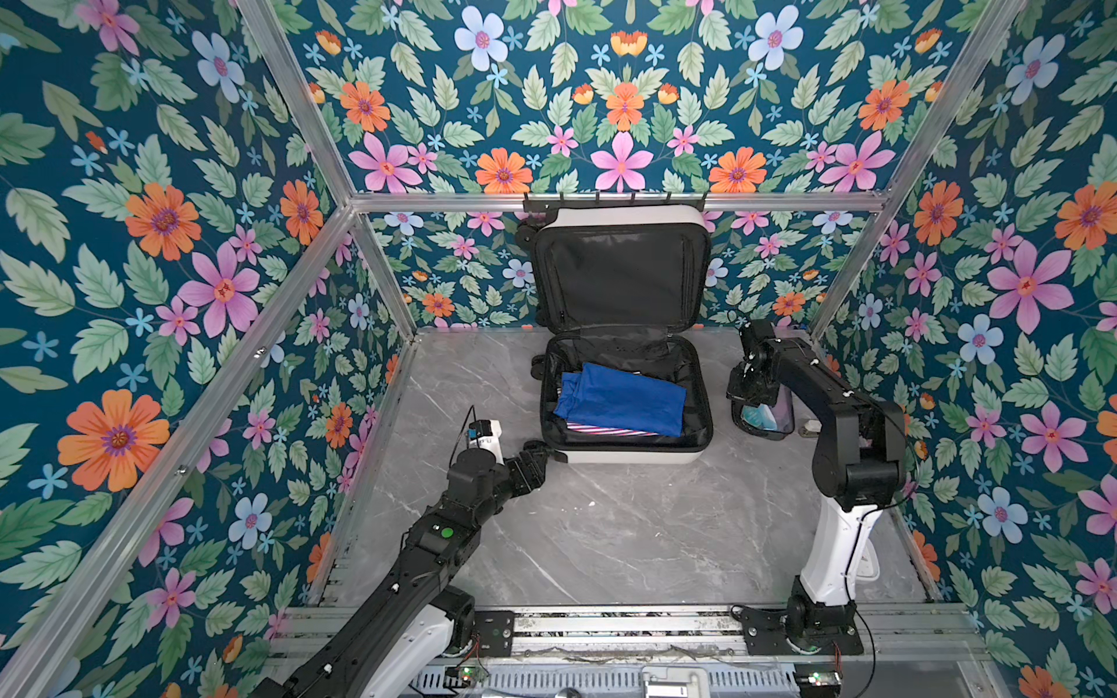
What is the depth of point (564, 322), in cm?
107.0
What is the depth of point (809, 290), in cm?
116.2
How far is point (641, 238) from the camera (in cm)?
87.4
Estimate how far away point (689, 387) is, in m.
1.00
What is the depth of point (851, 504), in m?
0.56
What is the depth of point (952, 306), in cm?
80.6
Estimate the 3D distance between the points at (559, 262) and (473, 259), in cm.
28.9
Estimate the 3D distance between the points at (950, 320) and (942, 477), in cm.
30.5
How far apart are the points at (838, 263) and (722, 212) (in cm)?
35.5
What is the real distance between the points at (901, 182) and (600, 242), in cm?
64.8
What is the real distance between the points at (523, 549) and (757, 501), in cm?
49.9
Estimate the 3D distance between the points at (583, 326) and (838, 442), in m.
0.67
